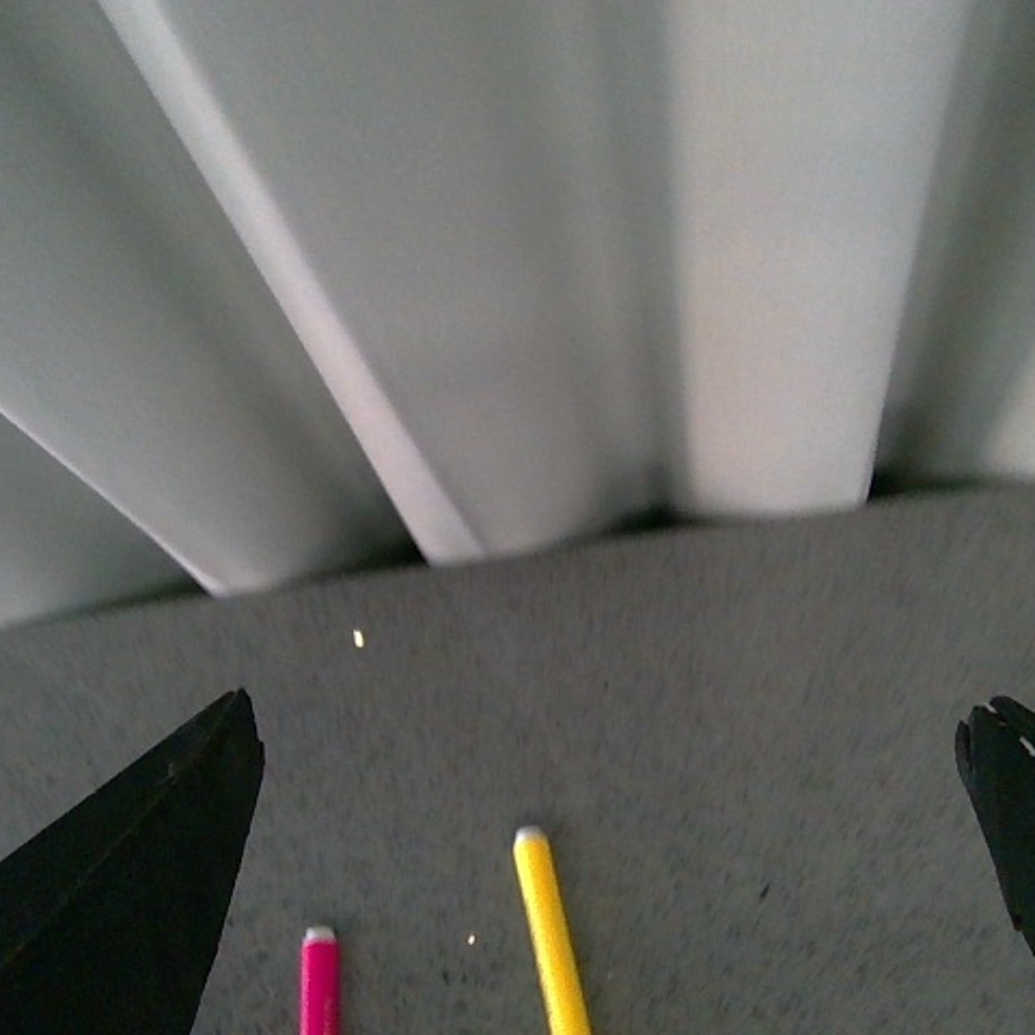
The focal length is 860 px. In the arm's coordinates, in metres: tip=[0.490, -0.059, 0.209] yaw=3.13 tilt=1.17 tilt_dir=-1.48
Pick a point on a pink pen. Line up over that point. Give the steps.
Pink pen: at (320, 943)
Where the gripper would land: (710, 1030)
Offset right in the picture ~ -0.173 m
Offset up in the picture ~ 0.036 m
Picture right, in the arm's axes = (cos(yaw), sin(yaw)) = (cos(3.13), sin(3.13)) = (-1.000, 0.012)
Picture up, in the arm's axes = (-sin(yaw), cos(yaw)) = (-0.012, -1.000)
Move = offset right * picture right + offset up * picture up = -0.173 * (-1.000, 0.012) + 0.036 * (-0.012, -1.000) = (0.173, -0.038) m
New position = tip + move = (0.490, -0.059) + (0.173, -0.038) = (0.663, -0.097) m
Length of the move = sqrt(0.173**2 + (-0.038)**2) = 0.177 m
Already lined up (within 0.02 m)? 0.177 >= 0.02, so no
